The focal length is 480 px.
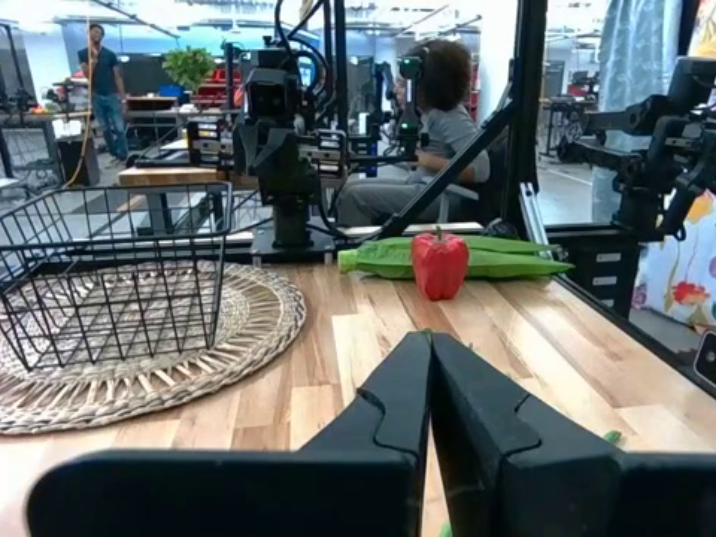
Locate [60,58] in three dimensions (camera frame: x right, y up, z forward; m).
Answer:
(-2.894, 2.046, 4.902)

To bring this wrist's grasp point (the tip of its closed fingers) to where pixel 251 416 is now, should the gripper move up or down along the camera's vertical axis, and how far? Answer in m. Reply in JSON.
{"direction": "down", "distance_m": 0.099}

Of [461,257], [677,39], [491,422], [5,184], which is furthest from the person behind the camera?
[5,184]

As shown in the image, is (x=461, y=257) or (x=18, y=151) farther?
(x=18, y=151)

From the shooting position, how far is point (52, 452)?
0.360 metres

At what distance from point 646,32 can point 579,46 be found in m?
2.559

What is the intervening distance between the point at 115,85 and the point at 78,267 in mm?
4769

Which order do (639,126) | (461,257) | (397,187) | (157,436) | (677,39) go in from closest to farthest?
(157,436) → (461,257) → (639,126) → (397,187) → (677,39)

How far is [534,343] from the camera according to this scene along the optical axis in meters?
0.489

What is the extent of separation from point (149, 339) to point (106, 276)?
225 mm

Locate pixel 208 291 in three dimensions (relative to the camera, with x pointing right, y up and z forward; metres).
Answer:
(-0.190, -0.030, 0.629)

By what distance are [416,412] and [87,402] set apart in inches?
16.72

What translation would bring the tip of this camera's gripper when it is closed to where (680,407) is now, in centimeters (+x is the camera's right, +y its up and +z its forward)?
(25.4, -9.8, 27.6)

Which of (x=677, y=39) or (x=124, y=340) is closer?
(x=124, y=340)

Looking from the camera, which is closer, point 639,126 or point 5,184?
point 639,126

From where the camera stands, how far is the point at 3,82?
4.707 meters

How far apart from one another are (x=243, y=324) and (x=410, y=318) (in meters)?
0.186

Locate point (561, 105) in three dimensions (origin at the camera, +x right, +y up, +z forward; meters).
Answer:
(2.138, 1.714, 4.916)

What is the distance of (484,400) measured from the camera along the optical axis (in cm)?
7.1

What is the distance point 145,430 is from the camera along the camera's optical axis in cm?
38.1

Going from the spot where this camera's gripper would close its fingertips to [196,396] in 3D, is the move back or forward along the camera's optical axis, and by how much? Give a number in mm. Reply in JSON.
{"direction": "forward", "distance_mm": 308}

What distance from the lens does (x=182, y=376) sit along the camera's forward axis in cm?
44.4

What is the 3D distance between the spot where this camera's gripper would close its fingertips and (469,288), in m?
0.535

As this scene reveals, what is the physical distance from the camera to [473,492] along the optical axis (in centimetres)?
6.9

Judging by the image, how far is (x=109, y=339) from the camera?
513mm

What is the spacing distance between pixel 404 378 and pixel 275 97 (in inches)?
23.00

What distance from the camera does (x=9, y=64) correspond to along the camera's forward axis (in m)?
4.749
